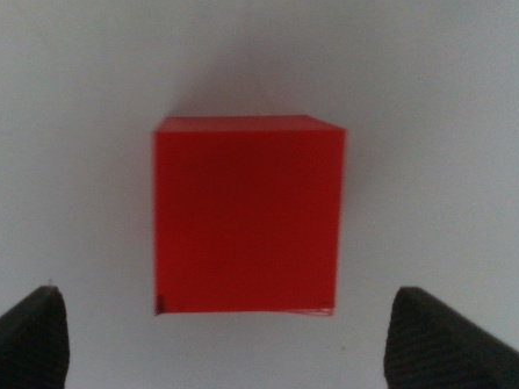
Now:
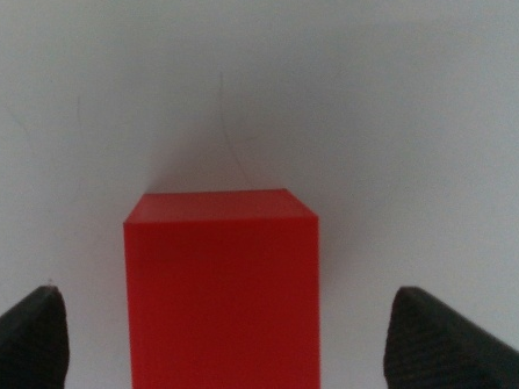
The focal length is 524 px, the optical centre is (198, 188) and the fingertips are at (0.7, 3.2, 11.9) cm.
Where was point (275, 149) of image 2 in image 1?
[299, 75]
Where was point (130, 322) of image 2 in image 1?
[155, 229]
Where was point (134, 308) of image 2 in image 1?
[160, 214]
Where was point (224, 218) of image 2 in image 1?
[251, 131]
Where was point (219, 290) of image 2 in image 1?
[243, 198]
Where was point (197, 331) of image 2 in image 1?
[220, 237]
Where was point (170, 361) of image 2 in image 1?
[192, 267]
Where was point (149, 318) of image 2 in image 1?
[174, 225]
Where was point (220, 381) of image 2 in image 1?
[240, 286]
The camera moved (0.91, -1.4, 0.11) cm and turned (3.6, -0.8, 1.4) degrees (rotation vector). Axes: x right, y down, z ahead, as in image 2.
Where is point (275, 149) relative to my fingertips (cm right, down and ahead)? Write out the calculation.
In image 1: (299, 75)
Lens distortion: small
Corrected for the turn = (299, 75) rotated by (-3.6, 0.8, -1.4) degrees = (303, 106)
Shift in y = 106 - 149 = -43 px
Pixels from centre = 106 - 188 = -82 px
Depth = (focal length × move down - pixels from centre × move ahead) / shift = (524 × (-1.4) - (-82) × 0.11) / (-43) = (-733.6 - (-9.02)) / (-43) = -724.58 / (-43) = 16.9 cm
Right of the camera = (x - centre x) × depth / focal length = (275 - 198) × 16.9 / 524 = 2.5 cm
Down from the camera = (y - centre y) × depth / focal length = (149 - 188) × 16.9 / 524 = -1.3 cm
From the fingertips = (right, down, depth) - fingertips = (2.5, -1.3, 16.9) - (0.7, 3.2, 11.9) = (1.8, -4.5, 5.0) cm
Between the fingers? no
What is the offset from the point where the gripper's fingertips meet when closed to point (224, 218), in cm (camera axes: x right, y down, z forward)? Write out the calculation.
In image 1: (251, 131)
Lens distortion: small
Corrected for the turn = (251, 131) rotated by (-3.6, 0.8, -1.4) degrees = (257, 163)
Shift in y = 163 - 218 = -55 px
Pixels from centre = 163 - 188 = -25 px
Depth = (focal length × move down - pixels from centre × move ahead) / shift = (524 × (-1.4) - (-25) × 0.11) / (-55) = (-733.6 - (-2.75)) / (-55) = -730.85 / (-55) = 13.3 cm
Right of the camera = (x - centre x) × depth / focal length = (224 - 198) × 13.3 / 524 = 0.7 cm
Down from the camera = (y - centre y) × depth / focal length = (218 - 188) × 13.3 / 524 = 0.8 cm
From the fingertips = (right, down, depth) - fingertips = (0.7, 0.8, 13.3) - (0.7, 3.2, 11.9) = (0.0, -2.4, 1.4) cm
Between the fingers? no
